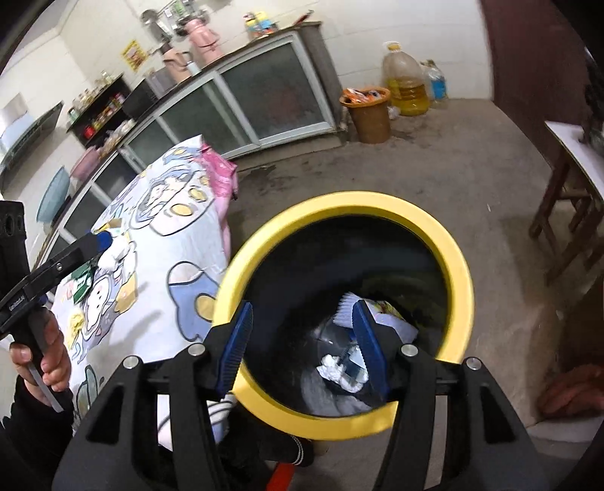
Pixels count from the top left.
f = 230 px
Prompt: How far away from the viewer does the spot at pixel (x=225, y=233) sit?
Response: Around 54.2 cm.

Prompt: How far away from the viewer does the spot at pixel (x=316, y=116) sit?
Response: Around 110.7 cm.

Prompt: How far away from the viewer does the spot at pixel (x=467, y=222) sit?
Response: Around 68.6 cm.

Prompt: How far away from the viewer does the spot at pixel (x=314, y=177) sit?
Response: Around 115.3 cm.

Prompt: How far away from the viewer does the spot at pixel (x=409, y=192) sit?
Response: Around 87.0 cm.

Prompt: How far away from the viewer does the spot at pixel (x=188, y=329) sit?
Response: Around 24.0 cm.

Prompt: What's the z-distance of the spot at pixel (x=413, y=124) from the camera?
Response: Around 114.2 cm.

